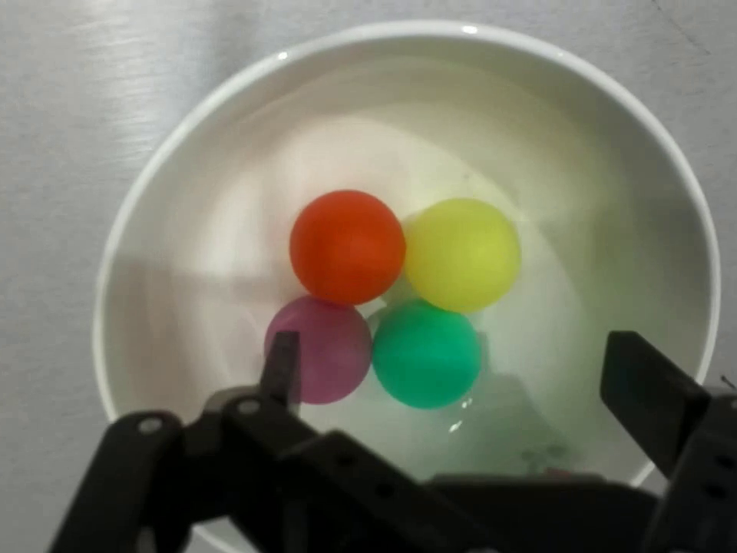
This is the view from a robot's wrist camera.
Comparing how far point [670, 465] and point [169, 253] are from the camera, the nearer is point [670, 465].
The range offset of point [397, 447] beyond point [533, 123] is 64 mm.
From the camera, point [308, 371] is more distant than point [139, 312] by 33 mm.
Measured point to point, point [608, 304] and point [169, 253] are 145 mm apart.
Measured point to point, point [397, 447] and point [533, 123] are 137 mm apart.
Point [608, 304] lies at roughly 196 mm from the camera.
